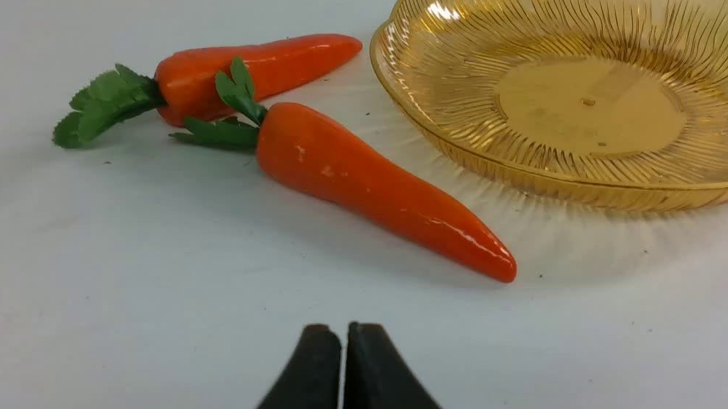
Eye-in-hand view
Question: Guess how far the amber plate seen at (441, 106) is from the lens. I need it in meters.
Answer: The depth is 0.386 m.

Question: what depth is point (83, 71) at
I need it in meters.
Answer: Roughly 0.423 m from the viewpoint.

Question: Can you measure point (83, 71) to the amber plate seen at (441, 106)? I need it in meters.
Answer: Just about 0.232 m.

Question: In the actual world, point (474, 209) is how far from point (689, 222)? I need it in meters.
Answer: They're about 0.106 m apart.

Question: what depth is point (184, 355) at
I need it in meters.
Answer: 0.267 m.

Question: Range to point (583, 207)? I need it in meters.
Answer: I'd say 0.344 m.

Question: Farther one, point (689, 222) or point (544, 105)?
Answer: Point (544, 105), by depth.

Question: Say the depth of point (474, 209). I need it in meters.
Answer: Around 0.339 m.

